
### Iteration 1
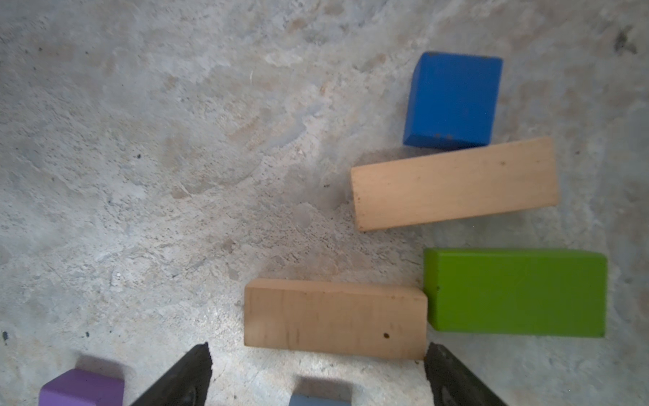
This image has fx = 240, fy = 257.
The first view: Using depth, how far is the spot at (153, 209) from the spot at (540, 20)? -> approximately 0.192 m

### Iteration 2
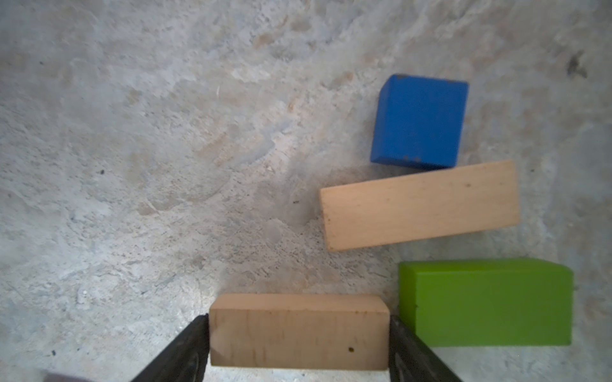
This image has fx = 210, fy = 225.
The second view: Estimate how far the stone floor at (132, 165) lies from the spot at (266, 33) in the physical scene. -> approximately 0.086 m
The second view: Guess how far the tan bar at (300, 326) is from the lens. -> approximately 0.088 m
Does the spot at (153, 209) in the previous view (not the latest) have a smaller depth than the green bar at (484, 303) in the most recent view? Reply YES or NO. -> NO
